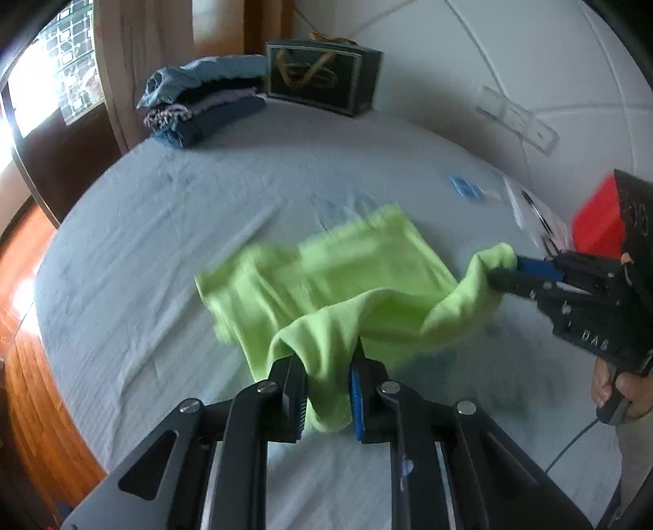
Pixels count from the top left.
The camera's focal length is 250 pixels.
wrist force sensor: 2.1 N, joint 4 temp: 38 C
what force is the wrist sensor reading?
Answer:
2.1 N
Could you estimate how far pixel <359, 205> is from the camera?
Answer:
Depth: 0.229 m.
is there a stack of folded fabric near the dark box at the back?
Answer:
Yes, a folded stack sits just left of the box.
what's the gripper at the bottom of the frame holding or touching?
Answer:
the lime-green cloth
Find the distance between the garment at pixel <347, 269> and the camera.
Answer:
Looks like 0.181 m.
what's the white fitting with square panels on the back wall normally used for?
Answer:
power outlets or switches
